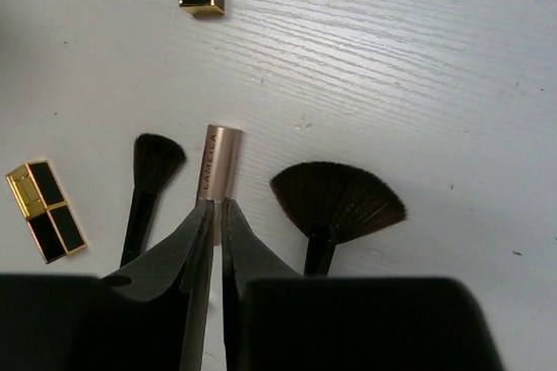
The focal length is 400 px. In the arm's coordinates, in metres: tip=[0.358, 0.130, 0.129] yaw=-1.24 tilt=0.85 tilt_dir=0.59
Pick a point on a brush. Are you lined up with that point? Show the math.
Brush: at (337, 203)
Where the gripper would land if lowered straight down: (274, 177)
Gap right in the picture: about 0.040 m
Gap up in the picture: about -0.014 m
Picture right, in the arm's axes = (cos(yaw), sin(yaw)) = (cos(-1.24), sin(-1.24)) = (0.325, -0.946)
Picture up, in the arm's axes = (-sin(yaw), cos(yaw)) = (0.946, 0.325)
Move = gap right * picture right + gap up * picture up = 0.040 * (0.325, -0.946) + (-0.014) * (0.946, 0.325) = (0.000, -0.042) m
Target = tip + move = (0.358, 0.130) + (0.000, -0.042) = (0.358, 0.088) m
Length of the move = sqrt(0.000^2 + (-0.042)^2) = 0.042 m
Lined up (within 0.02 m)? 0.042 >= 0.02, so no
